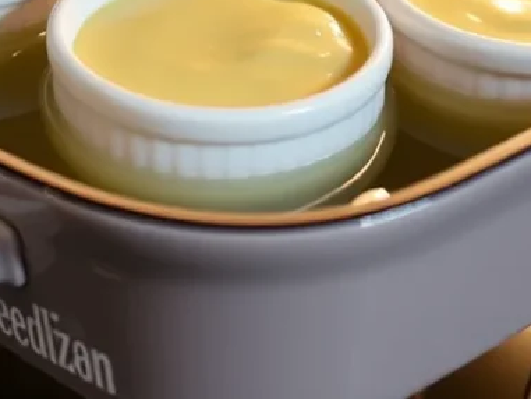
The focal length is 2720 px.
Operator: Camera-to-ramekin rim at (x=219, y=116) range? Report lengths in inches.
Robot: 27.0 in
